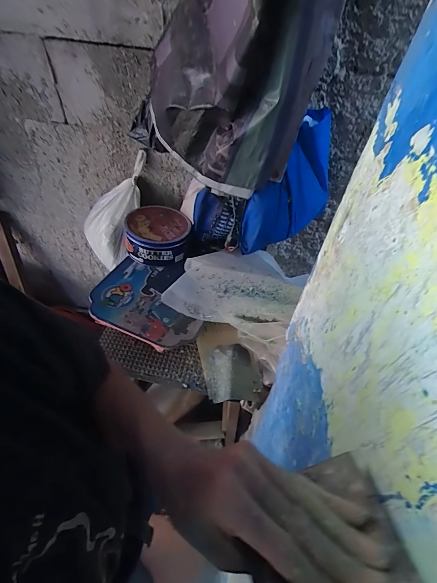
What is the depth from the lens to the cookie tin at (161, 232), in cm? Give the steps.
Opposite edges: (123, 231), (190, 231)
Physical size parallel to the image plane ≈ 19.7 cm
Size in pixels = 190 − 123 = 67 px
Focal length ≈ 320 px
Depth = focal length × physical size ÷ size in pixels = 320 × 19.7 ÷ 67 = 94.1 cm
